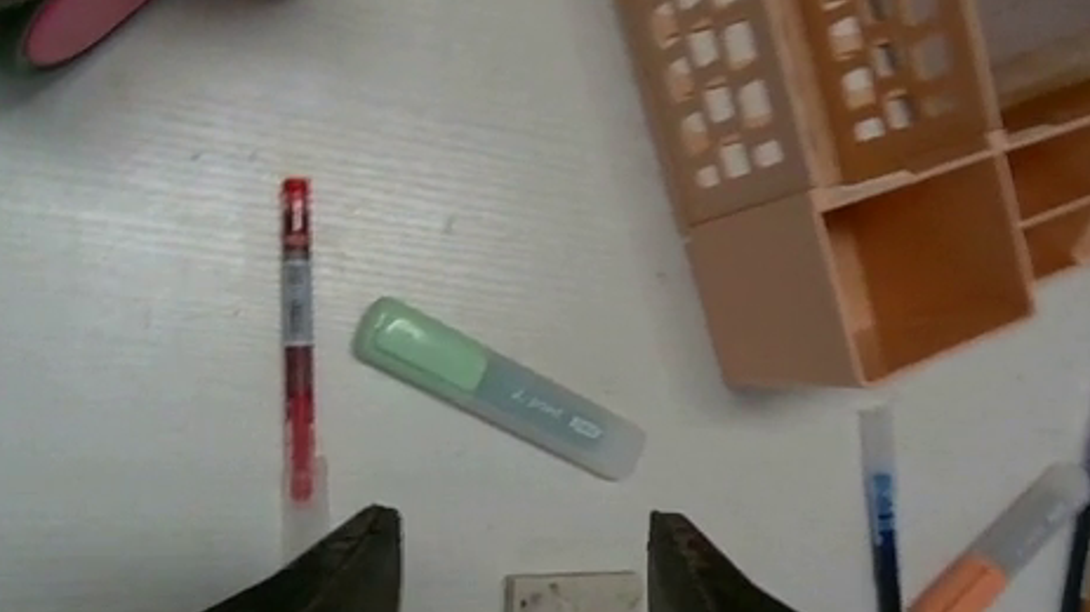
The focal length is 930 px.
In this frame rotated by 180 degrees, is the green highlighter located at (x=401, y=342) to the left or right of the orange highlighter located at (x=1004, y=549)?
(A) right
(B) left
(A)
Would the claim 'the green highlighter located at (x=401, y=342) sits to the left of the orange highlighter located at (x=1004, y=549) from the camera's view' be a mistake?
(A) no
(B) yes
(A)
